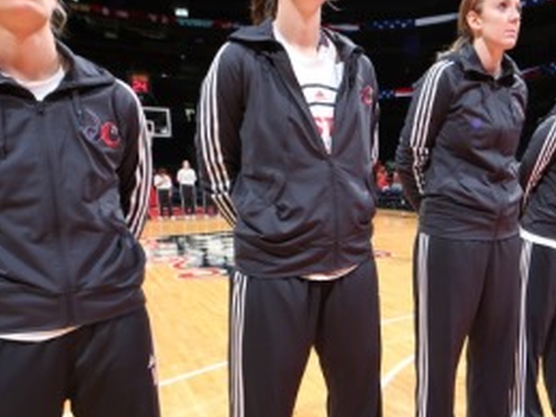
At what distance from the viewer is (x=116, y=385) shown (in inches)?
62.0

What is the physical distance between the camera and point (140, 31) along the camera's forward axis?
26.8 metres

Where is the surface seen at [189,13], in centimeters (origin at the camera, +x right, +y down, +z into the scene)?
(-332, -816, 2718)

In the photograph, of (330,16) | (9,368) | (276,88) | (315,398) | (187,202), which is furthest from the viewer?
(330,16)

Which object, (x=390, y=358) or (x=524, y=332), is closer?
(x=524, y=332)

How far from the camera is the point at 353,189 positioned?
175 centimetres

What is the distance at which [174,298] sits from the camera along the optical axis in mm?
6616

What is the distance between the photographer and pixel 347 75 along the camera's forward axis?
1.88 m

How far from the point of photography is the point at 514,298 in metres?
2.06

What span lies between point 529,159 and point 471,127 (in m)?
0.66

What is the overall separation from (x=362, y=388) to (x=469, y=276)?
0.57 meters

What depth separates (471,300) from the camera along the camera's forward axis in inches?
78.6

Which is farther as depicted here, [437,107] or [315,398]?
[315,398]

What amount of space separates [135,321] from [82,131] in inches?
19.6

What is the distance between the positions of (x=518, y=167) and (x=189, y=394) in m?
2.49

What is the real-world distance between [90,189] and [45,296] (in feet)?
0.93

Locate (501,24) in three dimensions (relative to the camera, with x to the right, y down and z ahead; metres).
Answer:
(0.83, -0.68, 2.03)

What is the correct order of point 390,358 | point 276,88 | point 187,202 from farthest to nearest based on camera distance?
point 187,202, point 390,358, point 276,88

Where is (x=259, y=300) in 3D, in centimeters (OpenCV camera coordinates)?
(-4, 28, 172)

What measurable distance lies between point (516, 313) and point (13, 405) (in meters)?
1.67

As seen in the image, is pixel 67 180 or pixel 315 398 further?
pixel 315 398

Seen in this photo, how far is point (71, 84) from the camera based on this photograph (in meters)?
1.61

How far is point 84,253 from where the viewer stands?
1.54m
